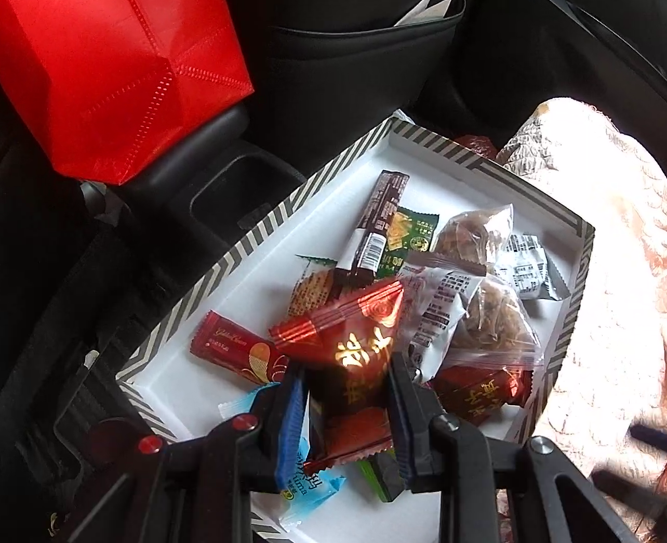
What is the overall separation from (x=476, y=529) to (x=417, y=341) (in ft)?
0.41

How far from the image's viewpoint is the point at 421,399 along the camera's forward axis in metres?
0.09

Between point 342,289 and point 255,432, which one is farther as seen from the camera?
point 342,289

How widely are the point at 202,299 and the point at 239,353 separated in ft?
0.15

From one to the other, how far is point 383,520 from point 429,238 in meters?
0.20

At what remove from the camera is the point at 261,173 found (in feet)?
0.88

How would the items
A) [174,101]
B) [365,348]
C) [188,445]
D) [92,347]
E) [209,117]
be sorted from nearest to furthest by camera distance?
1. [188,445]
2. [365,348]
3. [174,101]
4. [209,117]
5. [92,347]

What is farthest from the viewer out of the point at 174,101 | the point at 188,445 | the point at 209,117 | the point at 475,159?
the point at 475,159

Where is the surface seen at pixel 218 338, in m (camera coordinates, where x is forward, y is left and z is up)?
(0.202, 0.078, -0.045)

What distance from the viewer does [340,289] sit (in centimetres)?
19.3

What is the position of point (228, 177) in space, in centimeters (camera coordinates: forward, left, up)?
(26.2, 9.3, 8.3)

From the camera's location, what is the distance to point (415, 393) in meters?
0.09

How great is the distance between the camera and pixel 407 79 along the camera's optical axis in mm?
383

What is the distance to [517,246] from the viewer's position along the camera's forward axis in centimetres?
21.4

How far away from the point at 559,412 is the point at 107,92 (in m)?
0.37

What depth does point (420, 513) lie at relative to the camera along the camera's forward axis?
0.15m

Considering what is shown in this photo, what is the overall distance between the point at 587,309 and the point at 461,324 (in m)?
0.15

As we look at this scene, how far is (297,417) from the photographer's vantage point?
0.295ft

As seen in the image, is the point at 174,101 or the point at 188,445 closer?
the point at 188,445

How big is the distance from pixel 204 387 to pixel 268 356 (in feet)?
0.17

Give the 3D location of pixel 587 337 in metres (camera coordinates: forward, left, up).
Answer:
(0.196, -0.209, -0.053)

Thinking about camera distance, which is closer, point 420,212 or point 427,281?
point 427,281

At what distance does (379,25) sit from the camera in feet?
0.82
